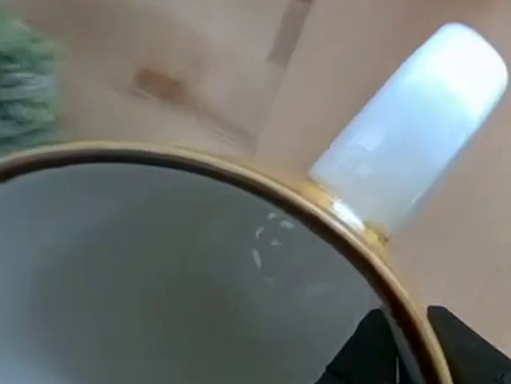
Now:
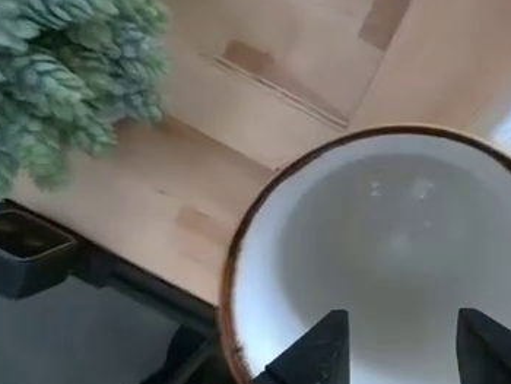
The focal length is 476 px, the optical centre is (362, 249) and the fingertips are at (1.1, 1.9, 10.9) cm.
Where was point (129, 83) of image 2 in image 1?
[17, 125]
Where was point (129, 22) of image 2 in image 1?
[12, 63]
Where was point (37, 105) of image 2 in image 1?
out of view
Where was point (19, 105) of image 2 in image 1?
out of view
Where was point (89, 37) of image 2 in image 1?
out of view
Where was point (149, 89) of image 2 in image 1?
[43, 129]
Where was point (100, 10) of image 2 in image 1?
out of view
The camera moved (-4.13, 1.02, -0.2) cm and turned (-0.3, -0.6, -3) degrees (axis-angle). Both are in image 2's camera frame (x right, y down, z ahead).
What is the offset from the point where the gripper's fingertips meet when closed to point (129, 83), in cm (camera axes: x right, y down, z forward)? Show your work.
In image 1: (17, 125)
Lens distortion: small
Corrected for the turn = (17, 125) rotated by (0.3, 0.6, 3) degrees = (31, 106)
Parallax in x = 31 - 129 = -98 px
Pixels from centre = 31 - 362 = -331 px
Depth = (focal length · move right - pixels from centre · move ahead) / parallax = (476 · (-4.13) - (-331) · (-0.2)) / (-98) = (-1965.88 - 66.2) / (-98) = -2032.08 / (-98) = 20.7 cm
Right of the camera = (x - centre x) · depth / focal length = (129 - 362) · 20.7 / 476 = -10.1 cm
Down from the camera = (y - centre y) · depth / focal length = (83 - 249) · 20.7 / 476 = -7.2 cm
Offset = (right, down, depth) - fingertips = (-10.1, -7.2, 20.7) - (1.1, 1.9, 10.9) = (-11.2, -9.1, 9.8) cm
Between the fingers? no
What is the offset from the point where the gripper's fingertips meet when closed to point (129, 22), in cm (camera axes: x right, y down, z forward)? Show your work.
In image 1: (12, 63)
Lens distortion: small
Corrected for the turn = (12, 63) rotated by (0.3, 0.6, 3) degrees = (29, 44)
Parallax in x = 29 - 129 = -100 px
Pixels from centre = 29 - 362 = -333 px
Depth = (focal length · move right - pixels from centre · move ahead) / parallax = (476 · (-4.13) - (-333) · (-0.2)) / (-100) = (-1965.88 - 66.6) / (-100) = -2032.48 / (-100) = 20.3 cm
Right of the camera = (x - centre x) · depth / focal length = (129 - 362) · 20.3 / 476 = -9.9 cm
Down from the camera = (y - centre y) · depth / focal length = (22 - 249) · 20.3 / 476 = -9.7 cm
Offset = (right, down, depth) - fingertips = (-9.9, -9.7, 20.3) - (1.1, 1.9, 10.9) = (-11.0, -11.6, 9.4) cm
Between the fingers? no
